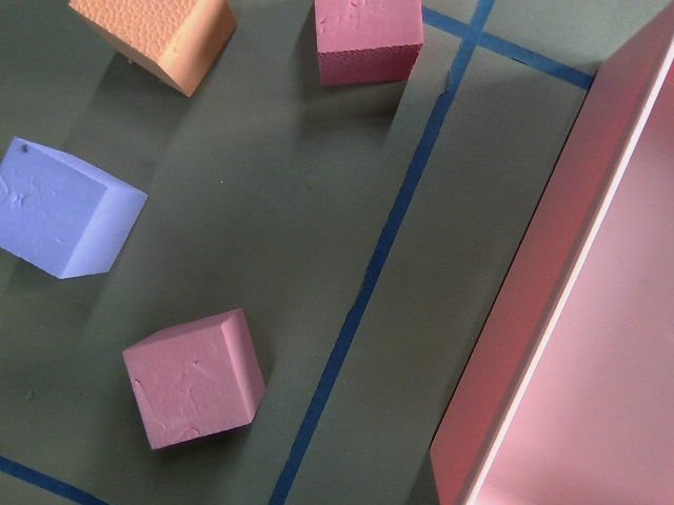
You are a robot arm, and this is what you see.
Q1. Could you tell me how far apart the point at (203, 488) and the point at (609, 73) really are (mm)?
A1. 382 mm

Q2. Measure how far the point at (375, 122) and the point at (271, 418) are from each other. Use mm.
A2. 215 mm

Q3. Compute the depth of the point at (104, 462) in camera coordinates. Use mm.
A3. 336 mm

